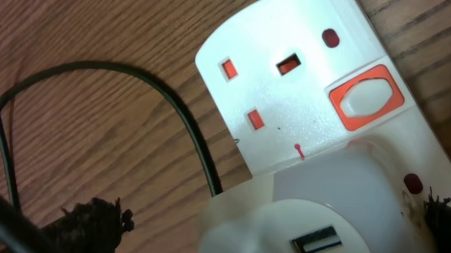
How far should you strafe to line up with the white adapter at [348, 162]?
right 2.0 centimeters

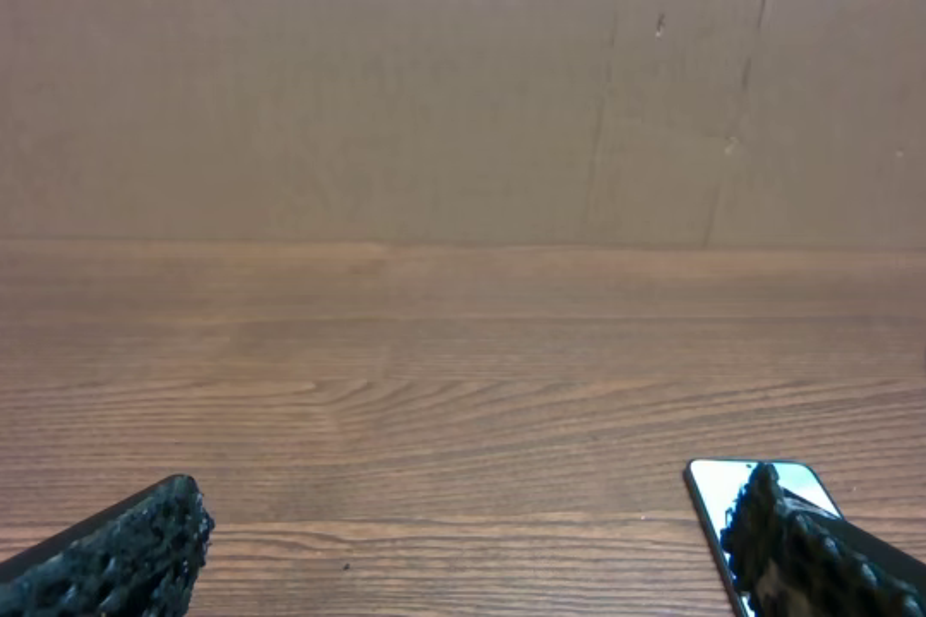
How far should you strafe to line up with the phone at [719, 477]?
right 14.1 centimeters

